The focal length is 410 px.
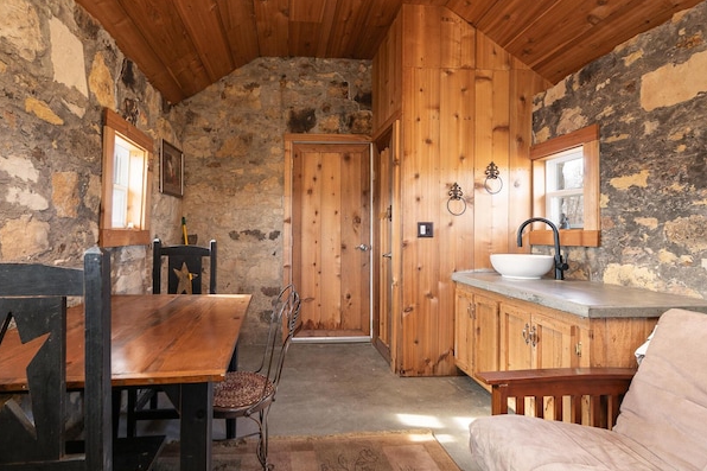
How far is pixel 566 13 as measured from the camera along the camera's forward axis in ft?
8.38

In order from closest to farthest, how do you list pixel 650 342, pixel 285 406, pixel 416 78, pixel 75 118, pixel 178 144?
1. pixel 650 342
2. pixel 75 118
3. pixel 285 406
4. pixel 416 78
5. pixel 178 144

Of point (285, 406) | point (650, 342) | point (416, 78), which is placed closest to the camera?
point (650, 342)

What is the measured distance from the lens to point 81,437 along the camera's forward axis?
204 cm

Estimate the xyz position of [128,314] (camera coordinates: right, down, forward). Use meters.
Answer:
(-1.01, 0.36, 1.82)

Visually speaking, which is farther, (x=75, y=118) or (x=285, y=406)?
(x=285, y=406)

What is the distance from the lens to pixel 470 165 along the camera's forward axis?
3.20m

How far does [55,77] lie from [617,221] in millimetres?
3037

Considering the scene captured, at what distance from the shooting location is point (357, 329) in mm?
4280

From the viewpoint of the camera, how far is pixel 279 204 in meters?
4.08

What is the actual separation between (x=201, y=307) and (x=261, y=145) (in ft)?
7.87

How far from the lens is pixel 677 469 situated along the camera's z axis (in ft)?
3.99

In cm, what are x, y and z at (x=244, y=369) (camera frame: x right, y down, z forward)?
(-86, 106, 321)

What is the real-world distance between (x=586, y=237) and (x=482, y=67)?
4.96 ft

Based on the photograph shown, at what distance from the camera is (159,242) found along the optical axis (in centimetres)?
258

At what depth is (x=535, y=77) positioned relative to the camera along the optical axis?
3.24 meters

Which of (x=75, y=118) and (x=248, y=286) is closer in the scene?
(x=75, y=118)

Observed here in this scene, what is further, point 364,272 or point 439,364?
point 364,272

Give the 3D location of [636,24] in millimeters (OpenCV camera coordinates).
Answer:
(1547, -1155, 2301)

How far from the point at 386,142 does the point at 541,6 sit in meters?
1.56

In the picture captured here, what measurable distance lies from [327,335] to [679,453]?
320 centimetres

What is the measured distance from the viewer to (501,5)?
285cm

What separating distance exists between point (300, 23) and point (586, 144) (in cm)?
239
